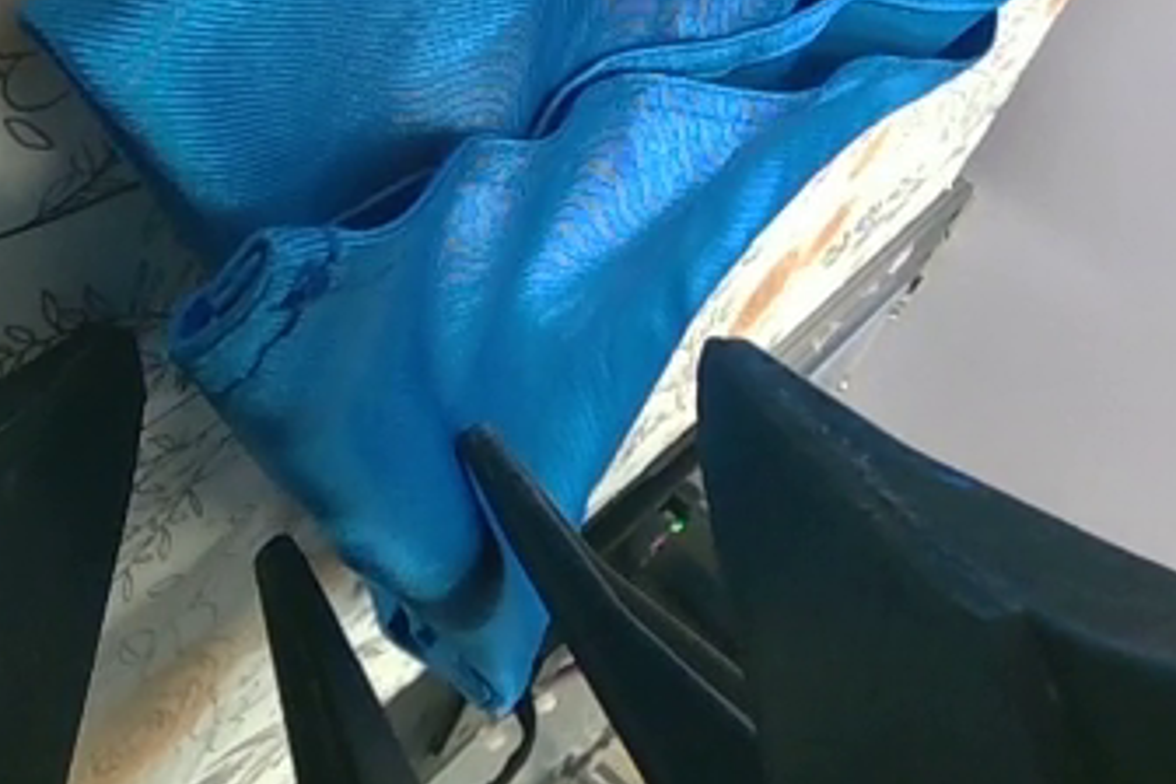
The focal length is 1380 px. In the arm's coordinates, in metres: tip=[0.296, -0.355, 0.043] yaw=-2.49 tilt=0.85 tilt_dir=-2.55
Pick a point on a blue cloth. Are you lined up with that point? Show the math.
Blue cloth: pixel (484, 43)
Where the gripper would land if lowered straight down: (349, 314)
Gap right in the image ≈ 0.028 m
Gap up in the image ≈ 0.019 m
Image right, in the arm's axes = (cos(yaw), sin(yaw)) = (cos(-2.49), sin(-2.49)) = (-0.795, -0.606)
Image up, in the arm's axes = (-sin(yaw), cos(yaw)) = (0.606, -0.795)
Move = gap right × image right + gap up × image up = 0.028 × (-0.795, -0.606) + 0.019 × (0.606, -0.795) = (-0.011, -0.032) m
Goal = tip + move = (0.296, -0.355) + (-0.011, -0.032) = (0.285, -0.387) m
Distance to move = √((-0.011)² + (-0.032)²) = 0.034 m
Lined up (within 0.02 m)? 0.034 ≥ 0.02, so no
